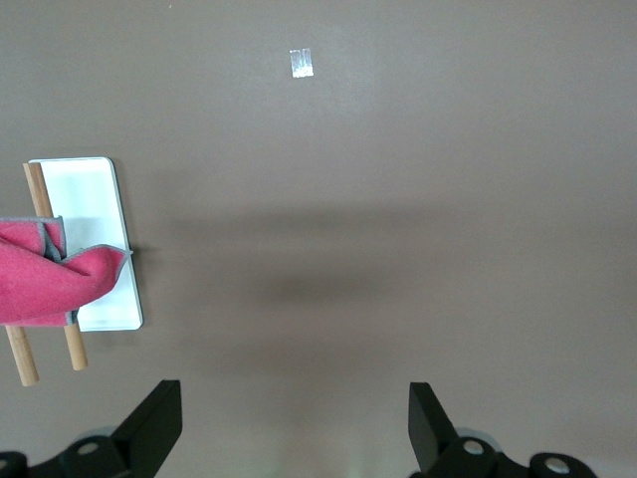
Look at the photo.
- The magenta cloth at pixel (45, 284) — how much sideways and how much up or down to line up?
- left 0.266m / up 0.002m
- Along the direction of approach, how far does the magenta cloth at pixel (45, 284) lie ahead of the tips?
- approx. 0.217m
